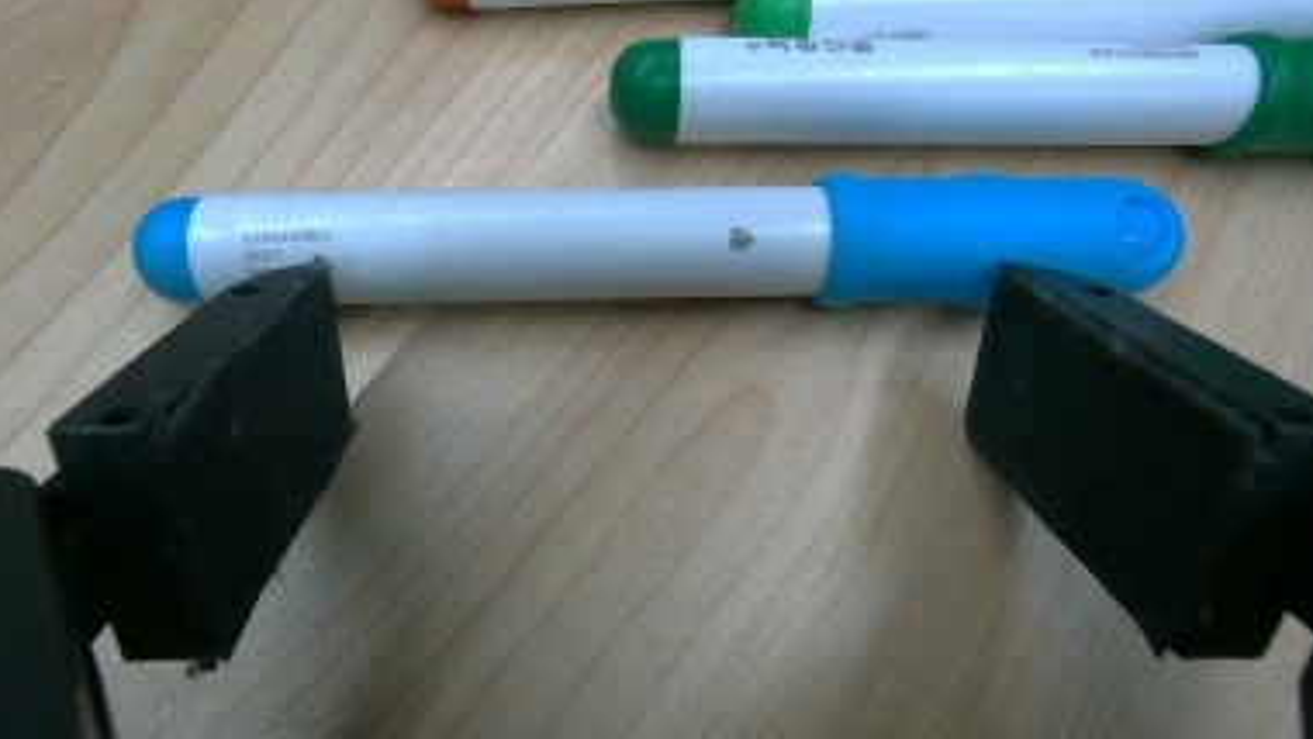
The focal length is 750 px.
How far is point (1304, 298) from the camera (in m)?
0.107
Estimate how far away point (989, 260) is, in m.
0.094
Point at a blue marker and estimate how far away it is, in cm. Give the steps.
Position in the image: (851, 240)
Edge pixels: (136, 241), (1179, 241)
Size in pixels = 1179 − 136 = 1043 px
True size ≈ 13.3 cm
Depth = focal length × true size / size in pixels = 750 × 13.3 / 1043 = 9.6 cm
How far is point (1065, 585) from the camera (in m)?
0.091
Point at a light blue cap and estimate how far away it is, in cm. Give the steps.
Position in the image: (927, 233)
Edge pixels: (834, 241), (1183, 241)
Size in pixels = 1183 − 834 = 349 px
True size ≈ 4.5 cm
Depth = focal length × true size / size in pixels = 750 × 4.5 / 349 = 9.7 cm
